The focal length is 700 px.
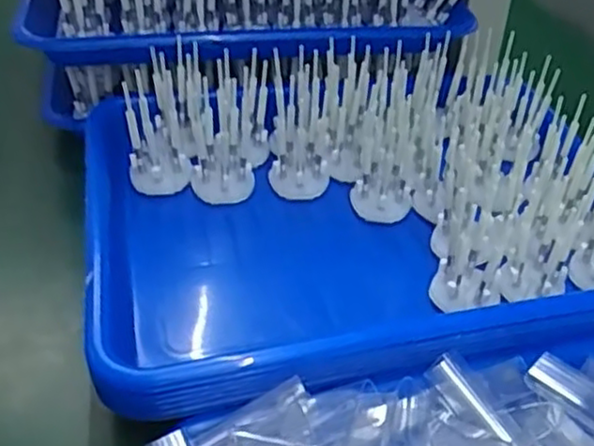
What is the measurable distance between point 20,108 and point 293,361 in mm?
307

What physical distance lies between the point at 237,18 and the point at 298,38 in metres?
0.07

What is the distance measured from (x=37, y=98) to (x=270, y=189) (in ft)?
0.62

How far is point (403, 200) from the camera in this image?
0.45 meters

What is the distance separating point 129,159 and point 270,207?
94 mm

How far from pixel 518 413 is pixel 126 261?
0.769 ft

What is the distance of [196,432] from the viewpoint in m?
0.33

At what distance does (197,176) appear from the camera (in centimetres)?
44.8

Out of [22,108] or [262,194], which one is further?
[22,108]

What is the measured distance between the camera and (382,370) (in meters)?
0.35

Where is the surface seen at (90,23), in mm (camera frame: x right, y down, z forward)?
(-143, -140, 503)

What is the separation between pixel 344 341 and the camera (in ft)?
1.12

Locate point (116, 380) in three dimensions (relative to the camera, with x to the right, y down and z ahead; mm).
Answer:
(-82, 72, 331)

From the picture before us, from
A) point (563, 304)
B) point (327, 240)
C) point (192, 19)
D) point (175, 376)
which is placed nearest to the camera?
point (175, 376)

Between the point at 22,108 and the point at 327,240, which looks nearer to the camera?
the point at 327,240

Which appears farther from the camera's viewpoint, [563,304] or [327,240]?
[327,240]

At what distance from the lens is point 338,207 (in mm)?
454

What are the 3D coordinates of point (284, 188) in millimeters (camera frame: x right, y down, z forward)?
(-7, -22, 453)

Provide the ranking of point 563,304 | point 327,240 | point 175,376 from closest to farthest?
point 175,376 → point 563,304 → point 327,240

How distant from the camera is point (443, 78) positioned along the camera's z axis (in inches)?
19.81

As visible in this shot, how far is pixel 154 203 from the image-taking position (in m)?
0.46

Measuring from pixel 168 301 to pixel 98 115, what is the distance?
153 mm

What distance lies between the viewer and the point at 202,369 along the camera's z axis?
0.33m
